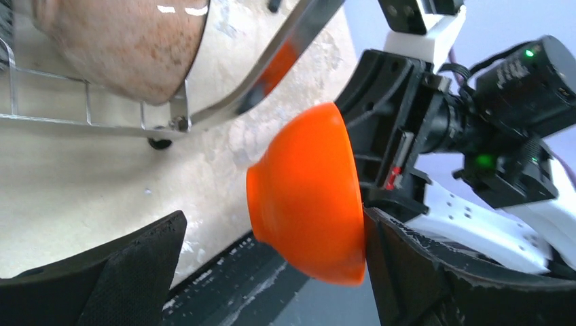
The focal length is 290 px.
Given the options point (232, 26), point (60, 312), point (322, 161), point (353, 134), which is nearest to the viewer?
point (60, 312)

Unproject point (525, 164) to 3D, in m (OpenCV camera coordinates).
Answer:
(0.208, -0.001, 0.257)

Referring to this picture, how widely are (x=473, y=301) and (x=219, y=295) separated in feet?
0.993

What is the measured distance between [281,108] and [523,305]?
0.405 meters

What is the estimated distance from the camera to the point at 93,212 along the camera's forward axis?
242 mm

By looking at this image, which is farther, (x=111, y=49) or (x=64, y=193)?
(x=64, y=193)

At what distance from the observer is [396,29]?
0.744ft

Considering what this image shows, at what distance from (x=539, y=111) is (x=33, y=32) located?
39.2 cm

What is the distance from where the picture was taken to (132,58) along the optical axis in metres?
0.154

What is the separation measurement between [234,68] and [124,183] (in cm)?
19.5

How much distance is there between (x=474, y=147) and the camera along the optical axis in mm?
267

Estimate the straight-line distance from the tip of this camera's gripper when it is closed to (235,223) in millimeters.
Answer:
216

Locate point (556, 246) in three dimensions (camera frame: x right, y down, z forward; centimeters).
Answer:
(32.0, 9.7, 35.0)

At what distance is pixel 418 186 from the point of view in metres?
0.402

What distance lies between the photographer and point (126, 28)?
0.144 m

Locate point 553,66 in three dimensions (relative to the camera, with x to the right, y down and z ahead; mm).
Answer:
(179, -68, 198)

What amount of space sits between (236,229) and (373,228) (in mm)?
245

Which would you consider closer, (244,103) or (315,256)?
(315,256)

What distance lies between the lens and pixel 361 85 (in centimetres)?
22.7

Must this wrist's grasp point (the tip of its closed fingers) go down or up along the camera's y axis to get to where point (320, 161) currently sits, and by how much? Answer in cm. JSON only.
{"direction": "up", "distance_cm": 2.7}

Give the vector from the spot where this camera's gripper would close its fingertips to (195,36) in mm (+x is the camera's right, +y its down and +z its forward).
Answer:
(-45, -96, 10)

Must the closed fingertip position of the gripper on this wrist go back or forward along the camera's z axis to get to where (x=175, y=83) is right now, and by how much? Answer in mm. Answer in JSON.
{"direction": "forward", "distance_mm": 25}

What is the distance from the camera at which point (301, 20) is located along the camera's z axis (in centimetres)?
15.7

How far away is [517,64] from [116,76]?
27.4 centimetres

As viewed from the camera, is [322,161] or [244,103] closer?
[322,161]

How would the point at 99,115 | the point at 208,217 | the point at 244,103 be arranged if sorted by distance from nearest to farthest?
the point at 244,103 → the point at 99,115 → the point at 208,217

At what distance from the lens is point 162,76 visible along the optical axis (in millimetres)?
166
